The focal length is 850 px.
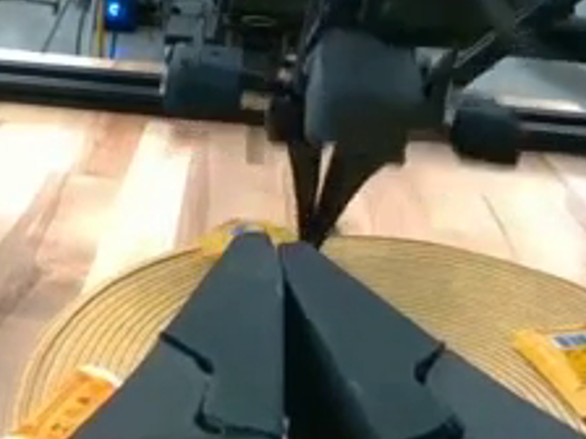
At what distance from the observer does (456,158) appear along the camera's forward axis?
2.408ft

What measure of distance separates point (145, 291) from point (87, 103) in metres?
0.331

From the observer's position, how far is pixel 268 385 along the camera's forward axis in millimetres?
70

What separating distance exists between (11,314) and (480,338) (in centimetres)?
25.7

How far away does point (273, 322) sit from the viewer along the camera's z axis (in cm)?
8.2

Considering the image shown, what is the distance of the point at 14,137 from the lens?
0.666 metres

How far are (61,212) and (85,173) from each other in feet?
0.206

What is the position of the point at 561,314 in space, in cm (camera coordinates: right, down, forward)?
(15.5, 5.4, 52.2)

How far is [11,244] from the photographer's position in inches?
20.71

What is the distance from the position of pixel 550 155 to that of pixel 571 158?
0.057 ft

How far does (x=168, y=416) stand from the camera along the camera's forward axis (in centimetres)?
6.4

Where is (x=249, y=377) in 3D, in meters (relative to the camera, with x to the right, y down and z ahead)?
(-0.004, 0.013, 0.071)

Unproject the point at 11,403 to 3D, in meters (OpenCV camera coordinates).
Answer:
(-0.133, 0.086, 0.397)

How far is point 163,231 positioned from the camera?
1.850 feet

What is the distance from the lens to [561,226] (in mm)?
641

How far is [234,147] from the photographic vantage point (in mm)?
691
